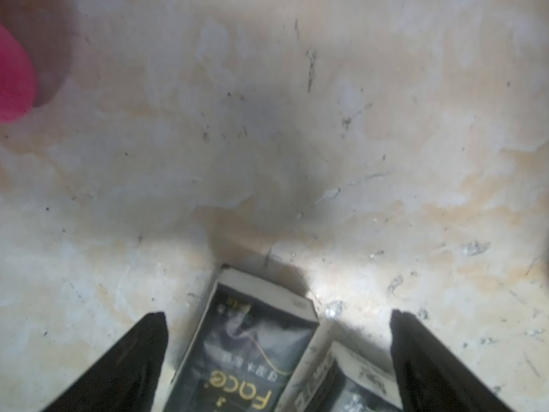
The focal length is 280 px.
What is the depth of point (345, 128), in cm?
13.1
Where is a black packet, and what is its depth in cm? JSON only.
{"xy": [258, 323], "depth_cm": 11.3}
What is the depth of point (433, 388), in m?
0.072
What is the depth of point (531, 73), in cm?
13.4
